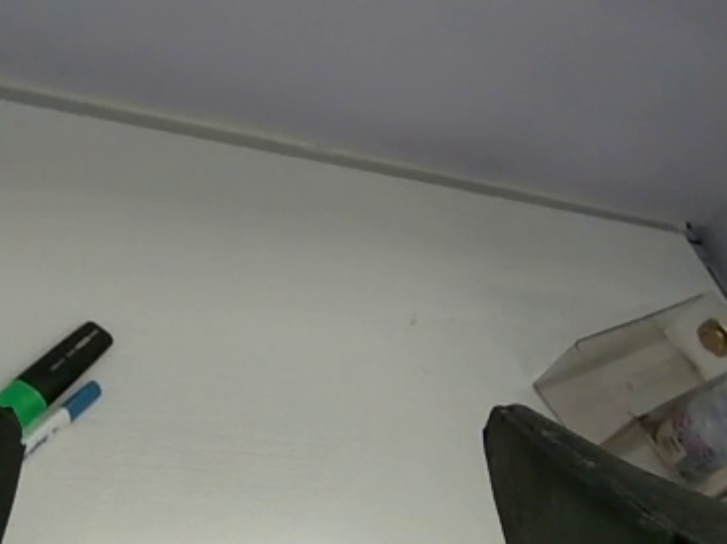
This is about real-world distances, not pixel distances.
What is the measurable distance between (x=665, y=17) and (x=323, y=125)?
13.33 inches

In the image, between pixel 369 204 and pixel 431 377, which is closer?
pixel 431 377

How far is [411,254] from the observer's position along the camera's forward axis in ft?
2.413

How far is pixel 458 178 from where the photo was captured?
0.874 meters

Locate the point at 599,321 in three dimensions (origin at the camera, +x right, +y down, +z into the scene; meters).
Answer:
(0.230, 0.050, 0.800)

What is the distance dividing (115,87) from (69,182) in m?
0.136

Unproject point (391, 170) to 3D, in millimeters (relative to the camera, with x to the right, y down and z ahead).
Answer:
(27, -103, 827)

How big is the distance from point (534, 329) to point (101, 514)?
444 mm

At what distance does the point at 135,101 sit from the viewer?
0.715 m

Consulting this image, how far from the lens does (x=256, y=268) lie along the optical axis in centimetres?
63.1

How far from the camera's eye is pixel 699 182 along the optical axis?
99.4 cm

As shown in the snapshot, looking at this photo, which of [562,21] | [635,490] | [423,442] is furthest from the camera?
[562,21]

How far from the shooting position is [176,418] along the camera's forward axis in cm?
50.3

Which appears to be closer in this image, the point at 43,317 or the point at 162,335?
the point at 43,317

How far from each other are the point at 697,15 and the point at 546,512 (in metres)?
0.792

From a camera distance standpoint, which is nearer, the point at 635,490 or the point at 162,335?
the point at 635,490

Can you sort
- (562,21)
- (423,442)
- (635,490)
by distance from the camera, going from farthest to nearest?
(562,21) > (423,442) > (635,490)

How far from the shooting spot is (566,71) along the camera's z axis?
81.7 centimetres

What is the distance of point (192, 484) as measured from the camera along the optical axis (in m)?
0.475

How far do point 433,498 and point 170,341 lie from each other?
21.7cm

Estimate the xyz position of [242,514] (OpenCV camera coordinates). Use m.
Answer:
(-0.075, 0.151, 0.477)

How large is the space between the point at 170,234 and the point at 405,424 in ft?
0.769

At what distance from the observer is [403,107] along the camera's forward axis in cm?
80.1
